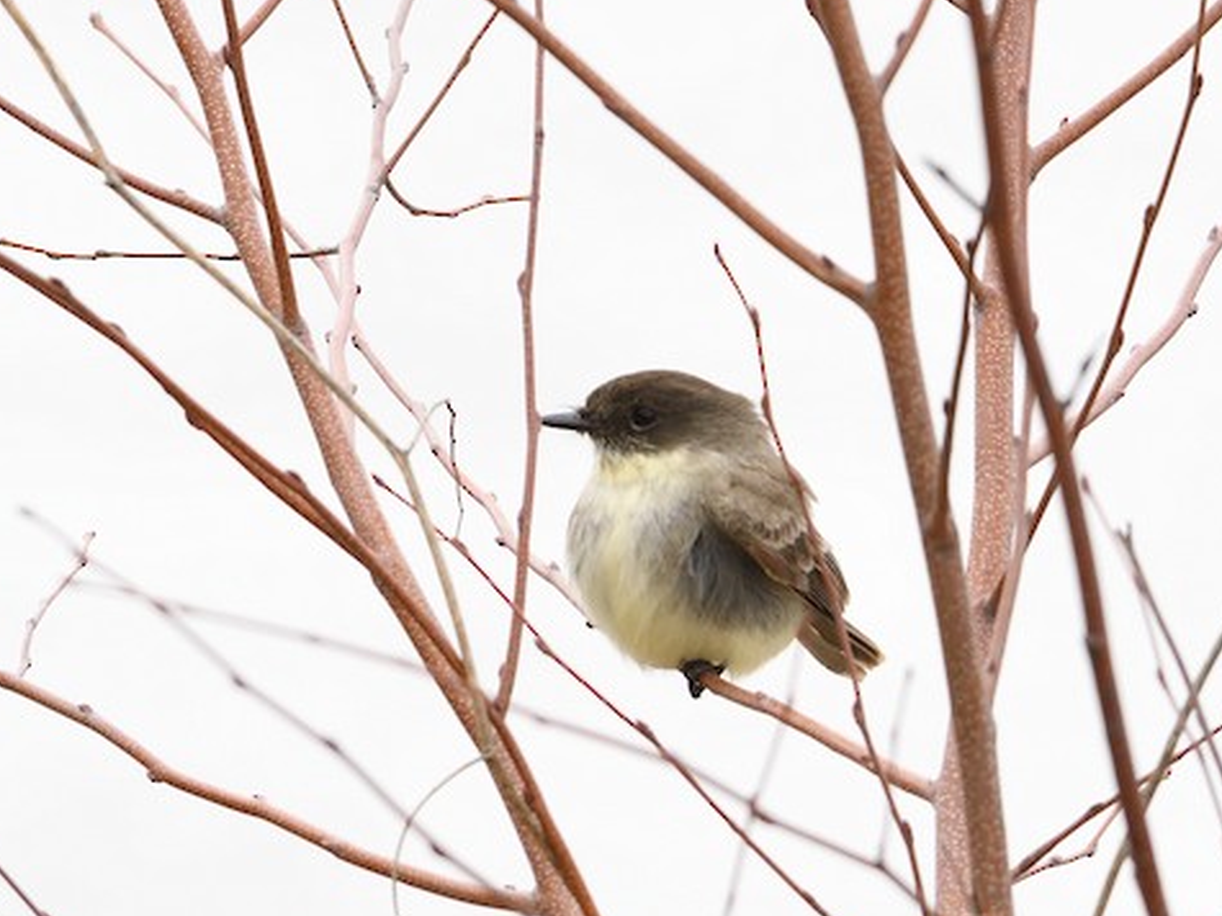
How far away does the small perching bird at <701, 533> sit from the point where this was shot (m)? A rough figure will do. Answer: Looks like 1.51 metres.
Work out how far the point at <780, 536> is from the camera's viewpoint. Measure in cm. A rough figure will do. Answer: About 150 centimetres from the camera.
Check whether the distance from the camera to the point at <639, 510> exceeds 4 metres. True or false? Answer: false
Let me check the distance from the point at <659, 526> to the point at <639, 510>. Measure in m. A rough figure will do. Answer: Estimated: 0.01 metres.
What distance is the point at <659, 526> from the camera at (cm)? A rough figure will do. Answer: 151 centimetres.
